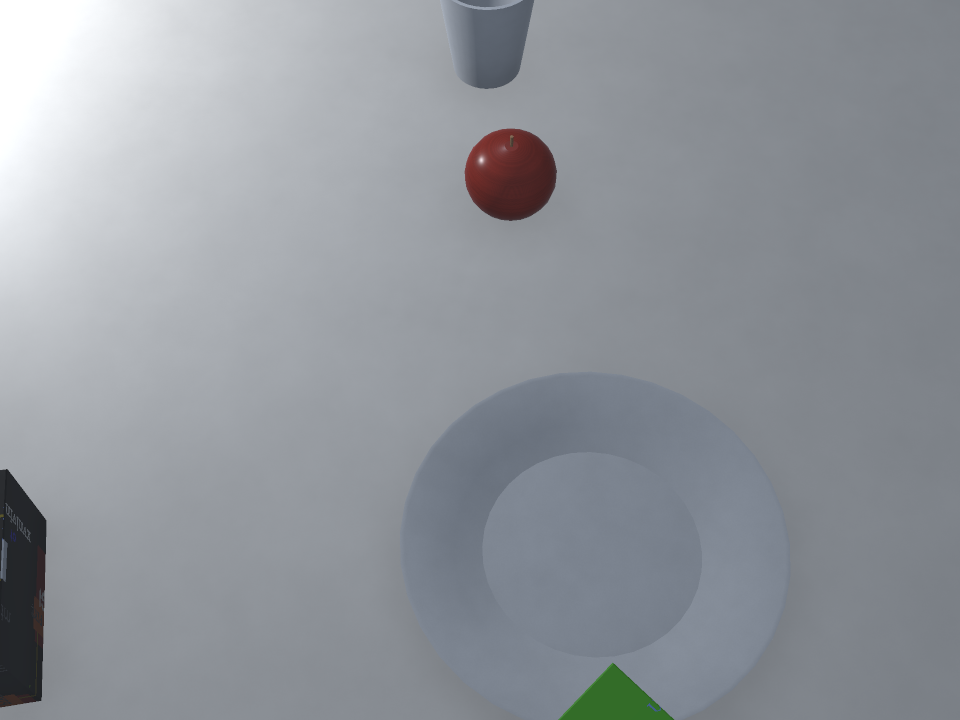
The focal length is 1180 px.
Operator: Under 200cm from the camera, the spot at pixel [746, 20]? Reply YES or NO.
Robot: YES
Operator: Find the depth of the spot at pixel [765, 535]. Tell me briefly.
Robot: The distance between the lens and the spot at pixel [765, 535] is 77.0cm.
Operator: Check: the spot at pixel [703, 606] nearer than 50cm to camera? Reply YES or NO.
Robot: NO
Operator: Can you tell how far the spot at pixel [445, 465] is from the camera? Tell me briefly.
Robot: Seen from the camera, the spot at pixel [445, 465] lies at a depth of 79.7cm.
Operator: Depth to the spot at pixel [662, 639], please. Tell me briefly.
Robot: The spot at pixel [662, 639] appears at a camera distance of 74.8cm.
